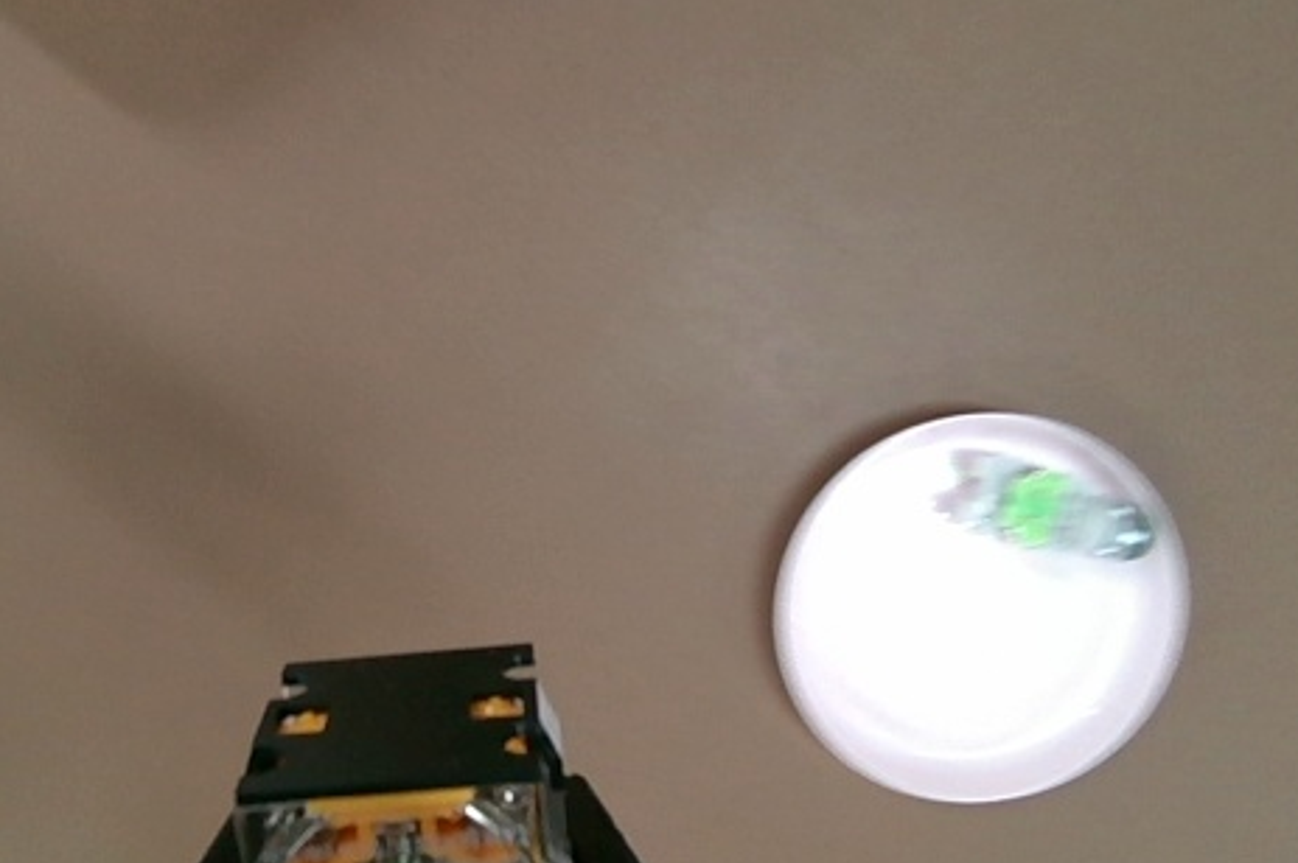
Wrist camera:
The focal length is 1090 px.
Question: the plate how wide
Answer: I'd say 19.9 cm.

Question: What depth would a depth sensor at the camera report for the orange switch?
Answer: Roughly 11.4 cm from the viewpoint.

